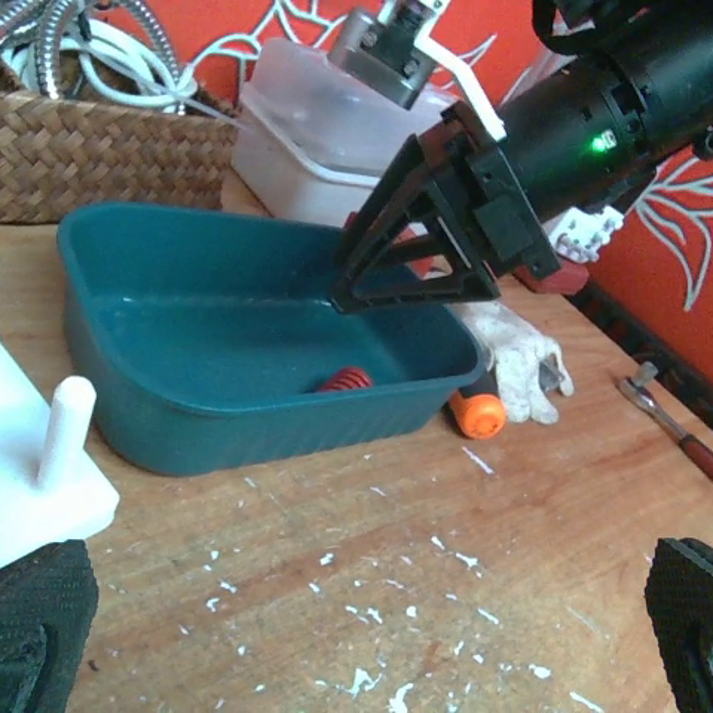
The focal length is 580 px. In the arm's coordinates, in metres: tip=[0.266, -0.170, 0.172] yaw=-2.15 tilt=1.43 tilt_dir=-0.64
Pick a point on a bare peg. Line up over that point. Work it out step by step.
Bare peg: pixel (69, 424)
Going straight down, the gripper lands: below the picture
Error right in the picture ~ -0.077 m
Error up in the picture ~ 0.100 m
Picture right, in the arm's axes = (cos(yaw), sin(yaw)) = (cos(-2.15), sin(-2.15)) = (-0.547, -0.837)
Picture up, in the arm's axes = (-sin(yaw), cos(yaw)) = (0.837, -0.547)
Move = error right * picture right + error up * picture up = -0.077 * (-0.547, -0.837) + 0.100 * (0.837, -0.547) = (0.126, 0.010) m
Goal = tip + move = (0.266, -0.170) + (0.126, 0.010) = (0.392, -0.160) m
Length of the move = sqrt(0.126**2 + 0.010**2) = 0.126 m
Already lined up (within 0.02 m)? 0.126 >= 0.02, so no
